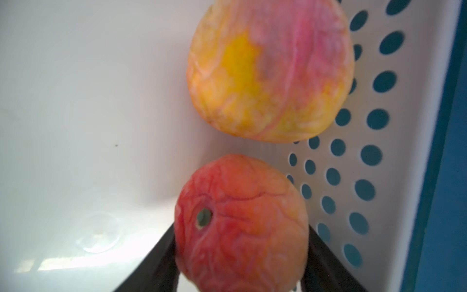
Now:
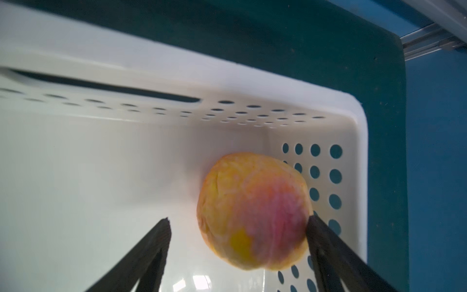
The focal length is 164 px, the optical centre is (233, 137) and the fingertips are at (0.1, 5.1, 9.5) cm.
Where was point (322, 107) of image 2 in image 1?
out of view
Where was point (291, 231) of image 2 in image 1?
[322, 59]
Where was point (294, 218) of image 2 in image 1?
[329, 41]
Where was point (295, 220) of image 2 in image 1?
[329, 44]
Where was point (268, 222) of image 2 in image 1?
[287, 32]
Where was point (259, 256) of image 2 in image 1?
[268, 85]
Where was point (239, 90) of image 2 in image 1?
out of view
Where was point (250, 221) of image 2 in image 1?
[259, 22]
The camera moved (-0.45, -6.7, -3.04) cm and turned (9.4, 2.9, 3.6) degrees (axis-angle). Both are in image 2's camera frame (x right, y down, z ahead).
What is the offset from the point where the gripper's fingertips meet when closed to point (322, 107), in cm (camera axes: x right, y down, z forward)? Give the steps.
Match in image 1: out of view, so can't triangulate
Estimated depth ≈ 9.4 cm
Right of the camera = (x - centre x) * depth / focal length = (322 - 233) * 9.4 / 164 = 5.1 cm
Down from the camera = (y - centre y) * depth / focal length = (107 - 137) * 9.4 / 164 = -1.7 cm
From the fingertips = (right, down, depth) - fingertips = (5.1, -1.7, 9.4) - (0.1, 5.1, 9.5) = (5.0, -6.8, -0.1) cm
Between the fingers? no
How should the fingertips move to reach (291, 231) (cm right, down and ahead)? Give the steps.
Match in image 1: (322, 59)
Lens distortion: small
Corrected for the turn = (322, 59) rotated by (-9.4, -2.9, -3.6) degrees = (303, 87)
Disparity in y = 87 - 231 = -144 px
Pixels from centre = 87 - 137 = -50 px
Depth = (focal length * move down - pixels from centre * move ahead) / disparity = (164 * (-6.7) - (-50) * (-3.04)) / (-144) = (-1098.8 - 152) / (-144) = -1250.8 / (-144) = 8.7 cm
Right of the camera ≈ 3.1 cm
Down from the camera ≈ 4.6 cm
From the fingertips = (right, down, depth) - fingertips = (3.1, 4.6, 8.7) - (0.1, 5.1, 9.5) = (3.0, -0.5, -0.8) cm
Between the fingers? maybe
